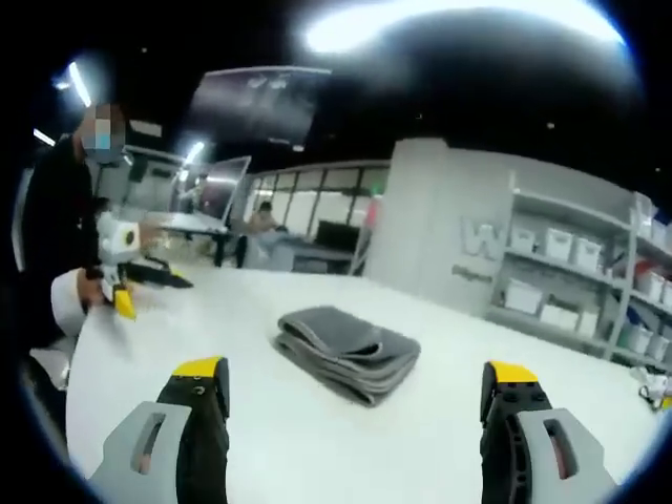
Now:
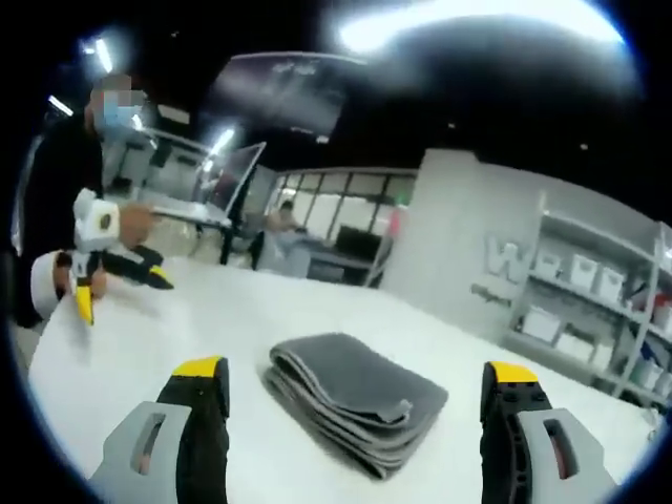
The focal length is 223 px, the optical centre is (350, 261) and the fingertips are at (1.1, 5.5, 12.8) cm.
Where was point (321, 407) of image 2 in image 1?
[321, 354]
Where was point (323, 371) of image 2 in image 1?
[321, 332]
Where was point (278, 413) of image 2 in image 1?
[289, 365]
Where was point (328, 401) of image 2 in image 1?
[326, 349]
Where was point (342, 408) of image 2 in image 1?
[337, 352]
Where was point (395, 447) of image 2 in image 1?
[381, 377]
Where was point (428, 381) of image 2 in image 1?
[408, 337]
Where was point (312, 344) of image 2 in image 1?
[311, 314]
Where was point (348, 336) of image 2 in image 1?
[338, 309]
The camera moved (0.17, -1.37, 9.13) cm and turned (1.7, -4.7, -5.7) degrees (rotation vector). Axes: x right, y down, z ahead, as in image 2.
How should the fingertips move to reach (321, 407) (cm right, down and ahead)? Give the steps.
Same point in image 1: (321, 354)
Lens distortion: too large to triangulate
Depth ≈ 17.8 cm
Right of the camera ≈ -2.8 cm
Down from the camera ≈ 14.0 cm
From the fingertips = (right, down, depth) − fingertips = (-2.8, 14.0, 17.8) − (1.1, 5.5, 12.8) = (-3.9, 8.5, 5.0) cm
Between the fingers? no
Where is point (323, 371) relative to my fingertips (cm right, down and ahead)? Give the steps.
Same point in image 1: (321, 332)
Lens distortion: too large to triangulate
Depth ≈ 21.6 cm
Right of the camera ≈ -2.9 cm
Down from the camera ≈ 11.7 cm
From the fingertips = (right, down, depth) − fingertips = (-2.9, 11.7, 21.6) − (1.1, 5.5, 12.8) = (-4.0, 6.2, 8.8) cm
Between the fingers? no
